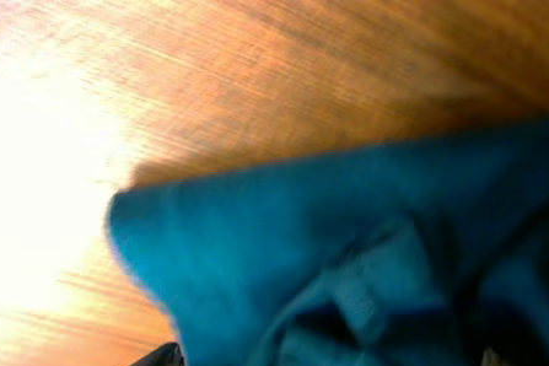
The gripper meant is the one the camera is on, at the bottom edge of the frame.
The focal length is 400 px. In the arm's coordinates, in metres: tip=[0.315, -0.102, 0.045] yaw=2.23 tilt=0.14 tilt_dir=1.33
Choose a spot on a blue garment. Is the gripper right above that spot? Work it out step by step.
Blue garment: at (418, 265)
Where the gripper would land: (321, 248)
Gap right in the image ≈ 0.030 m
Gap up in the image ≈ 0.000 m
Image right, in the arm's axes = (cos(yaw), sin(yaw)) = (cos(2.23), sin(2.23)) = (-0.612, 0.790)
Image up, in the arm's axes = (-sin(yaw), cos(yaw)) = (-0.790, -0.612)
Move = gap right · image right + gap up · image up = 0.030 · (-0.612, 0.790) + 0.000 · (-0.790, -0.612) = (-0.018, 0.024) m
Goal = tip + move = (0.315, -0.102) + (-0.018, 0.024) = (0.297, -0.078) m
Length of the move = √((-0.018)² + 0.024²) = 0.030 m
Lined up (within 0.02 m)? 0.030 ≥ 0.02, so no
